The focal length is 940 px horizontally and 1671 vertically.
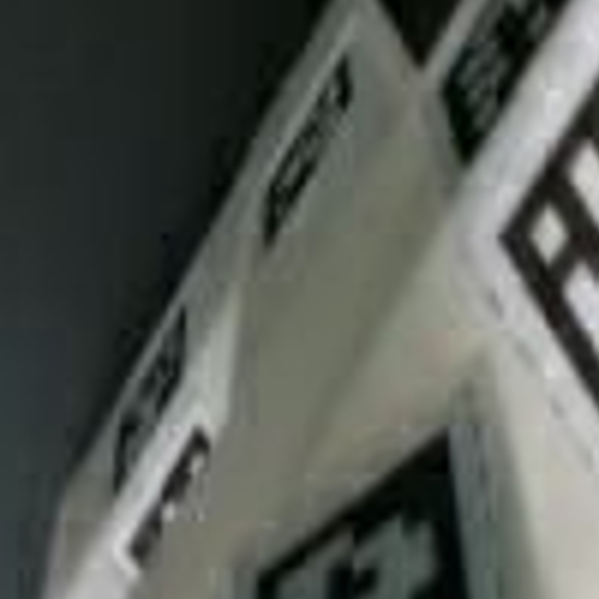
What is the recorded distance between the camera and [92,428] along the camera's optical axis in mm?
205

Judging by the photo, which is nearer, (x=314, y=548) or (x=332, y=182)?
(x=314, y=548)

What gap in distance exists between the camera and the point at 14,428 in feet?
0.67

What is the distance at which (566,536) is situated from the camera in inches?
3.84

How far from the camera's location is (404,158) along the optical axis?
11.0 cm

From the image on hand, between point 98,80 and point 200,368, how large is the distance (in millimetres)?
42

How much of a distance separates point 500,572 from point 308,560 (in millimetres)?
19

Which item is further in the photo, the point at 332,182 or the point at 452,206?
the point at 332,182

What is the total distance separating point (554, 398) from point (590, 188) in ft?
0.04

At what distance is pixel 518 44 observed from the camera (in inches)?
3.75

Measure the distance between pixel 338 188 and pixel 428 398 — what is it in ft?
0.14

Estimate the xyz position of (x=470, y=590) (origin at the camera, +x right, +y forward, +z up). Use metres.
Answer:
(0.013, 0.069, -0.012)

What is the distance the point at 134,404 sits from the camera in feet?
0.63

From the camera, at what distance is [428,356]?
0.305ft

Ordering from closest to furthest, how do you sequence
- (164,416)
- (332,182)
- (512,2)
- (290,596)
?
1. (290,596)
2. (512,2)
3. (332,182)
4. (164,416)

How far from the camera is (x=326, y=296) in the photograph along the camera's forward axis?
0.11 m

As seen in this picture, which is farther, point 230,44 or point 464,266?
point 230,44

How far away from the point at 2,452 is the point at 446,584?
0.15 m

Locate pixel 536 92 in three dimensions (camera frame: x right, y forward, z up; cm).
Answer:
(2.2, 8.8, 1.1)

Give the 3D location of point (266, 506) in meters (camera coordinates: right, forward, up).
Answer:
(-0.003, 0.092, -0.011)

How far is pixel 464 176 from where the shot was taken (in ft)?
0.30

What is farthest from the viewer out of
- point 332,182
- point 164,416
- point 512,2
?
point 164,416

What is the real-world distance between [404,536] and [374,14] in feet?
0.33
